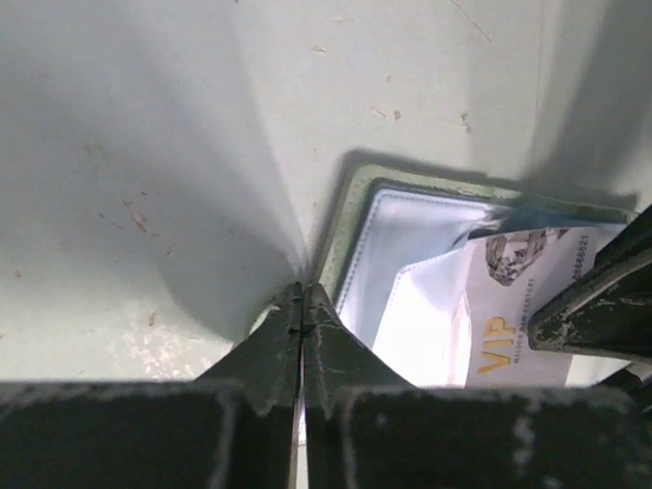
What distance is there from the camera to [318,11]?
0.118 m

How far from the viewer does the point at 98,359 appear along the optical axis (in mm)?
131

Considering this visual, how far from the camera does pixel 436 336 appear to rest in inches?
7.36

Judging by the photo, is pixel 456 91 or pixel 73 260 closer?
pixel 73 260

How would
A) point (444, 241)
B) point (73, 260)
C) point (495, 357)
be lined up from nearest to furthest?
point (73, 260) → point (444, 241) → point (495, 357)

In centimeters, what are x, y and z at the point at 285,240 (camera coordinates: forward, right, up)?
(14.3, -1.2, 0.1)

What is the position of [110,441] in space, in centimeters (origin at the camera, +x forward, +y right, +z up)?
(3.2, -1.4, -1.2)

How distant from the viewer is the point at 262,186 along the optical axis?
13.2cm

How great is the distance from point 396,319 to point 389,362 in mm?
18

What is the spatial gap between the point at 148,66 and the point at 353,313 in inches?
3.81

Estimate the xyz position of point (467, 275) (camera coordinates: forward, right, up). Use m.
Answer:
(0.182, 0.050, -0.011)

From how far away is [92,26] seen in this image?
0.320ft

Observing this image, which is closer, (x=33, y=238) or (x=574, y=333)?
(x=33, y=238)

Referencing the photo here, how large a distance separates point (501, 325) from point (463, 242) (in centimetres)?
4.3

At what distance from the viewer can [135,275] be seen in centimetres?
12.6

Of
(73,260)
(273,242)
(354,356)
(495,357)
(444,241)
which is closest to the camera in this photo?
(354,356)

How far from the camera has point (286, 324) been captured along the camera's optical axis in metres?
0.112

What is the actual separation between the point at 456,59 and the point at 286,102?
0.053m

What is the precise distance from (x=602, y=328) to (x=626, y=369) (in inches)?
6.47

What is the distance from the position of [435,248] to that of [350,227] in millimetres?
35

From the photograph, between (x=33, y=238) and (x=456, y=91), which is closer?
(x=33, y=238)

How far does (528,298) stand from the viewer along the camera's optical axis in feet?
0.639

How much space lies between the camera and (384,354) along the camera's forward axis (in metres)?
0.180
